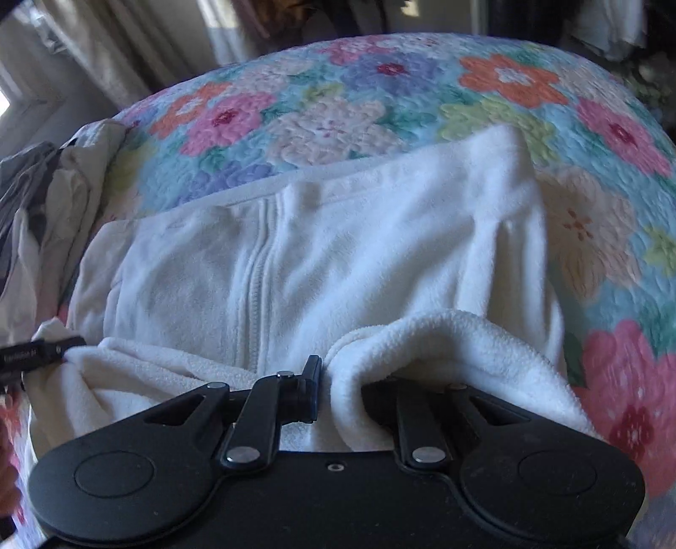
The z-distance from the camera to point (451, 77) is fourteen inches.
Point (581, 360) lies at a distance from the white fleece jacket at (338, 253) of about eight inches.
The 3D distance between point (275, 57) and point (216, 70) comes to seven inches.
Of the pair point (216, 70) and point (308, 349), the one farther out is point (216, 70).
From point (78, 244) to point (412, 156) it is nineteen inches.
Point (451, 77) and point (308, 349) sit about sixteen inches from each other.
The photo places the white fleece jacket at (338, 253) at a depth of nine inches.
